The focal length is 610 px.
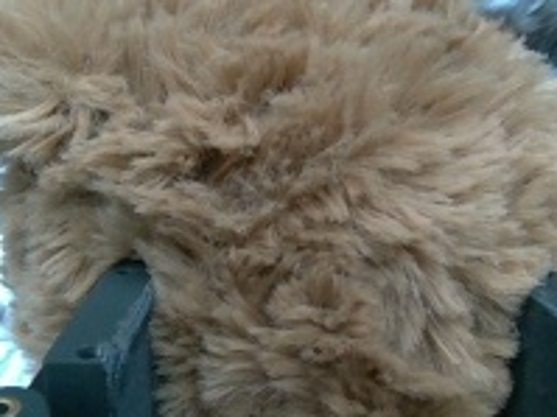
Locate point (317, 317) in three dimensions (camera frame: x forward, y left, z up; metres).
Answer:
(0.082, -0.005, -0.015)

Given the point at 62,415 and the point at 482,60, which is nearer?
the point at 62,415

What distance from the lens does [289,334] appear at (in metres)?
0.083

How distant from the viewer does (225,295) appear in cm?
8.5

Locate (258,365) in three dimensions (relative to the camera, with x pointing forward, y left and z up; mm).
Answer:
(83, 3, -22)

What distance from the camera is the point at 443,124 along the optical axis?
91mm

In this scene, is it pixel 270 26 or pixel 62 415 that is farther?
pixel 270 26

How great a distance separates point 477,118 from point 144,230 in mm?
52

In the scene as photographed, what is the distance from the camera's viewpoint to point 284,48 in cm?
9.1

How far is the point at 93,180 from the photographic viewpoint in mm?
88

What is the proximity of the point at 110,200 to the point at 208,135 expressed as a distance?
1.8cm

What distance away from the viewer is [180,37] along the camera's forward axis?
93 mm

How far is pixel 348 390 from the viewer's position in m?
0.083

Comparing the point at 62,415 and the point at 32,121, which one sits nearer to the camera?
the point at 62,415

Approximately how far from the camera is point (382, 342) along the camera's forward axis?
82mm

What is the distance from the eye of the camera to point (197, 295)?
86 mm

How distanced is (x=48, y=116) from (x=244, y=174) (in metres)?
0.031

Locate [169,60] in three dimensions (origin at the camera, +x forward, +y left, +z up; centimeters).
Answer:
(9.1, 1.6, 2.2)

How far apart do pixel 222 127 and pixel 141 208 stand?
16 millimetres
